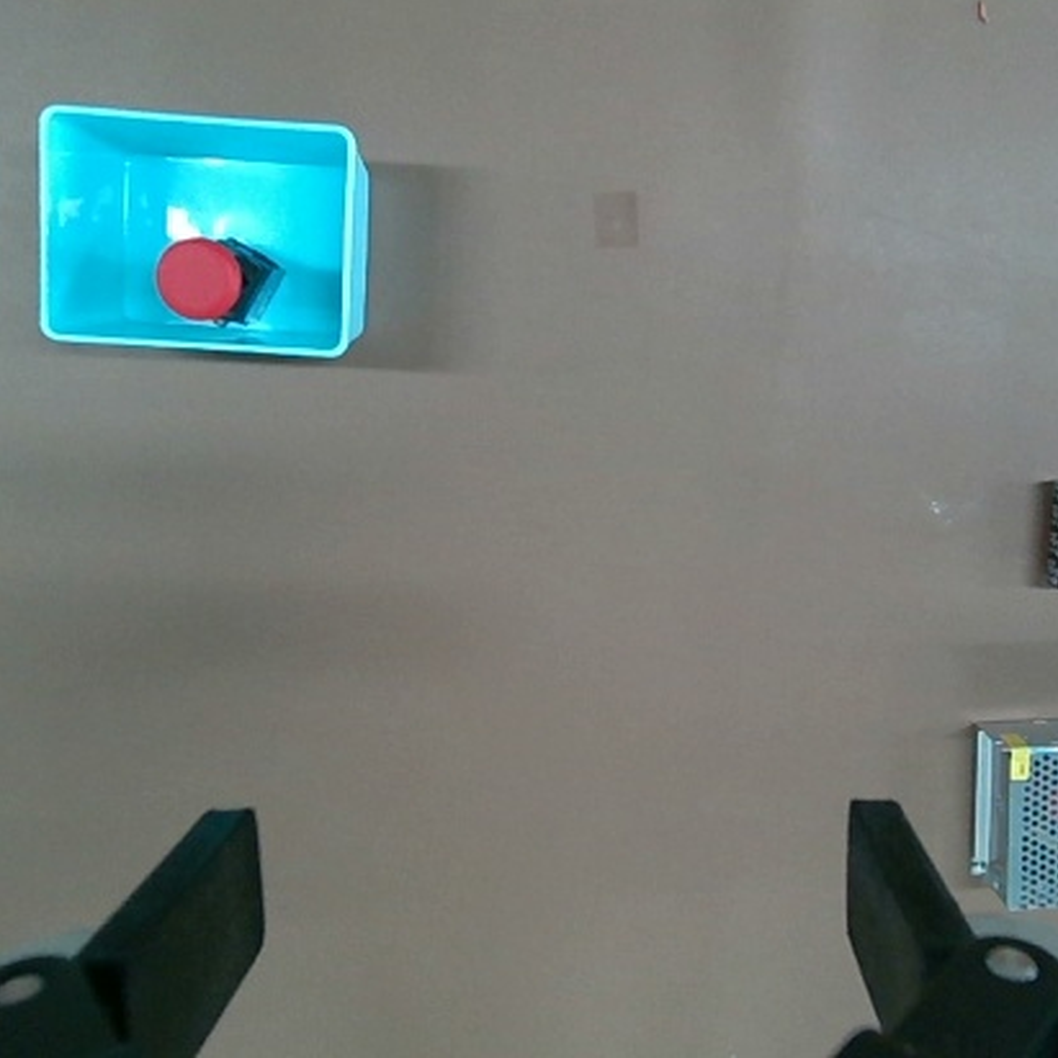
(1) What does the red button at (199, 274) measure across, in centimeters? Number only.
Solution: 3.8
